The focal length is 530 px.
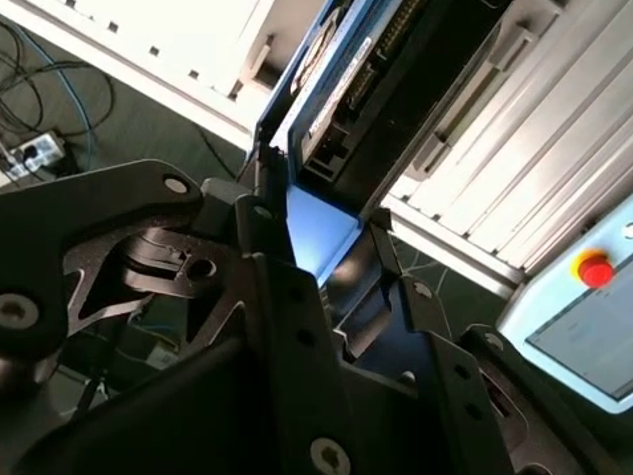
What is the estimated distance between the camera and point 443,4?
12.7 centimetres

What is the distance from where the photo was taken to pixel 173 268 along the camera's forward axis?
0.348 ft

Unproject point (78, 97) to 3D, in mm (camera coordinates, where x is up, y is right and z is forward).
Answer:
(356, -604, 1293)

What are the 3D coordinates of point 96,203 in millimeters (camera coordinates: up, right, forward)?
(6, -39, 90)

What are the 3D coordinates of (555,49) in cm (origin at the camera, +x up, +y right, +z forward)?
(16.3, 20.6, 47.0)

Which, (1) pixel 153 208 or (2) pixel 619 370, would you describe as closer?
(1) pixel 153 208

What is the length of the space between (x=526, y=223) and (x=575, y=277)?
0.236ft

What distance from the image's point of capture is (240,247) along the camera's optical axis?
0.340 ft

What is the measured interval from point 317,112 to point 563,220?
0.480 meters

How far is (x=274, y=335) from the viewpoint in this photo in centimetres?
8.0

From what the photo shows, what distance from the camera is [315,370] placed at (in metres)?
0.078

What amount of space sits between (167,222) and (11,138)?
4.878 ft

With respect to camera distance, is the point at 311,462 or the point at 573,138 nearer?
the point at 311,462

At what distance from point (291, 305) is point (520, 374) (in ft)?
0.186

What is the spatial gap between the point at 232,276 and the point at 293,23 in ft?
1.290

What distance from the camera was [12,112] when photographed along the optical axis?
4.279ft

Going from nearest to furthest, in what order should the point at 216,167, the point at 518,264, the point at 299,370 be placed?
the point at 299,370 → the point at 518,264 → the point at 216,167

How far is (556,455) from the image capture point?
0.102 m

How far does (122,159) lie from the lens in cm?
137.8

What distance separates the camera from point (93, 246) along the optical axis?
86 mm

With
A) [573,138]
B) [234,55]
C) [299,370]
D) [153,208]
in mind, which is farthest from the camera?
[573,138]

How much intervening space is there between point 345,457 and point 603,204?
1.838 feet
